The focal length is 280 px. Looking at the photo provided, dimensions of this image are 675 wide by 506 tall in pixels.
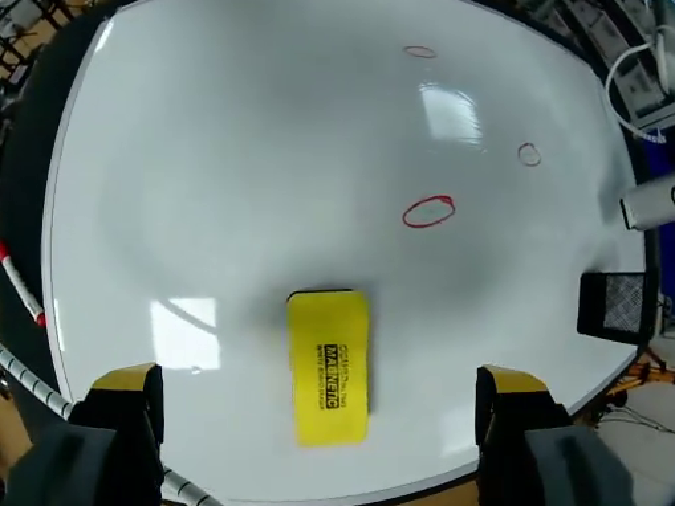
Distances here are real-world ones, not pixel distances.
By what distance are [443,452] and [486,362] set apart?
95 millimetres

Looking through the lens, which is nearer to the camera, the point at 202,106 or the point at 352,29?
the point at 202,106

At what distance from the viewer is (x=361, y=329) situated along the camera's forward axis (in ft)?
0.554

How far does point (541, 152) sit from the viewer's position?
0.234 metres

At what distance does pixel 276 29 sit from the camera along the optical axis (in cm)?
20.1

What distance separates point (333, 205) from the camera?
197 millimetres

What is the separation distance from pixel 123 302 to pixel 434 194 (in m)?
0.259

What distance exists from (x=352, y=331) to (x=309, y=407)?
0.058 m

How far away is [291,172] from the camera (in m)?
0.194

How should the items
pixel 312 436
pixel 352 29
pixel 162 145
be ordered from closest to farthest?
pixel 312 436, pixel 162 145, pixel 352 29

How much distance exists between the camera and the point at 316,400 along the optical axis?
161mm

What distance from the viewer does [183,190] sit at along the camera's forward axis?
7.15 inches

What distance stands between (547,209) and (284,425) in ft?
1.037

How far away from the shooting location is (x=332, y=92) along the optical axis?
8.00 inches

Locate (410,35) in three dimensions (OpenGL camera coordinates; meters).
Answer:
(0.081, 0.227, -0.220)

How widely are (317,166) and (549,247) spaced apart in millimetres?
242

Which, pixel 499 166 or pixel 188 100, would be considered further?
pixel 499 166

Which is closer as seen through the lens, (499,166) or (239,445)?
(239,445)

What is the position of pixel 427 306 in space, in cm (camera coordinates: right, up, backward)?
(6.9, -4.1, -20.2)

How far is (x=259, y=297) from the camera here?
185mm

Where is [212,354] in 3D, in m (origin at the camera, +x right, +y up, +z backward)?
(-0.088, -0.073, -0.177)

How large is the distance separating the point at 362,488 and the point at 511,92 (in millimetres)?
433

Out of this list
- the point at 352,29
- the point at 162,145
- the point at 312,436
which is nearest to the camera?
the point at 312,436
